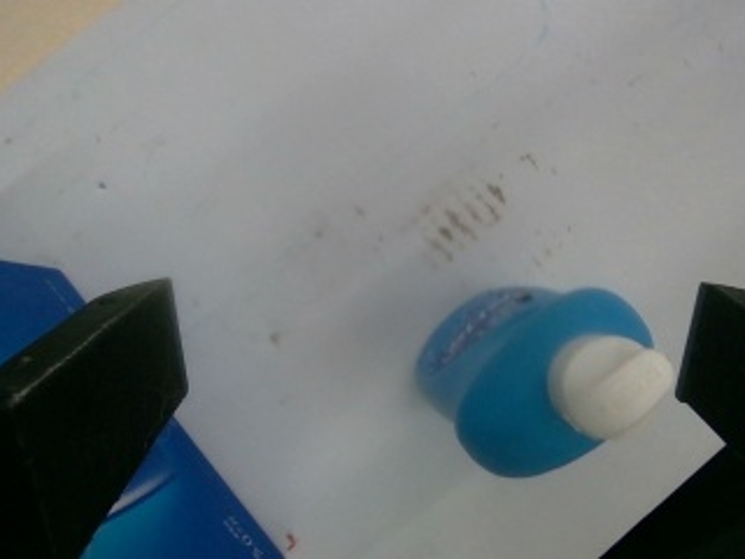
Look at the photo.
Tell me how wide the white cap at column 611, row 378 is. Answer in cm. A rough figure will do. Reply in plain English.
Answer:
The true width of the white cap at column 611, row 378 is 3 cm.
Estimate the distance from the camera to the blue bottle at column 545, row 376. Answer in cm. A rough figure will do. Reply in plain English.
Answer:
The camera sees the blue bottle at column 545, row 376 at a depth of 17 cm.
